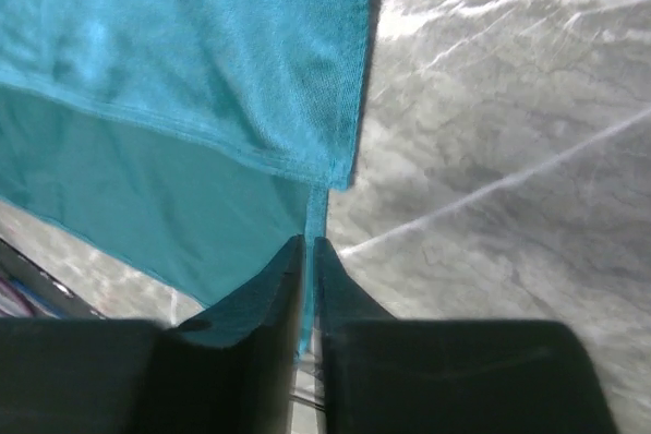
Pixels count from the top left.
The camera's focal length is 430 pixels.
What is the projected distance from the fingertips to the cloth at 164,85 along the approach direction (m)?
Something like 0.075 m.

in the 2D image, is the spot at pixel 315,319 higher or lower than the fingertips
In the 2D image, the spot at pixel 315,319 appears lower than the fingertips.

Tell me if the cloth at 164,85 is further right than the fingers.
no

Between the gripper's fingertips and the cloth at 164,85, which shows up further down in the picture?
The gripper's fingertips are further down in the picture.

